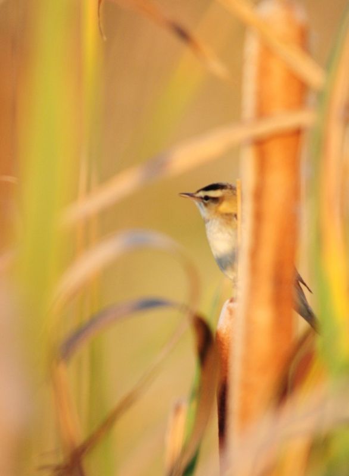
Looking at the curved blade of grass located at [183, 160], how wide is it? about 1.3 cm
Could you estimate how far the small bird located at [227, 238] is from the camera? about 51.0 cm
Give an estimate of the distance between the curved blade of grass located at [183, 160] and the small bird located at [227, 238]. about 8.5 cm
